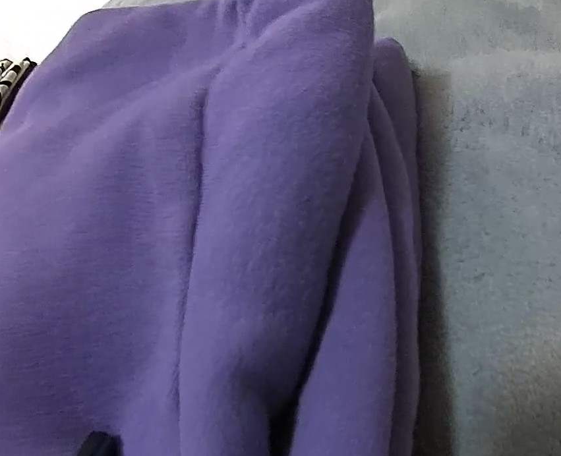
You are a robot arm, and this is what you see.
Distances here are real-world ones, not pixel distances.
Input: Distance from pixel [223, 373] to pixel [115, 374]?
Output: roughly 3.3 cm
Input: Give the depth of pixel [57, 20] relative to the camera.
Output: Roughly 113.3 cm from the viewpoint.
Input: is pixel [447, 195] closer than 6 cm to the camera
Output: no
Input: Does pixel [115, 374] sit beyond the 4.6 cm mark from the camera?
Output: yes
Input: Need to know how much deeper pixel [388, 142] is than pixel [552, 452].
Output: Around 4.3 cm deeper.
Input: I want to know how far pixel [477, 416] is from the camera.
Output: Approximately 7.8 cm.
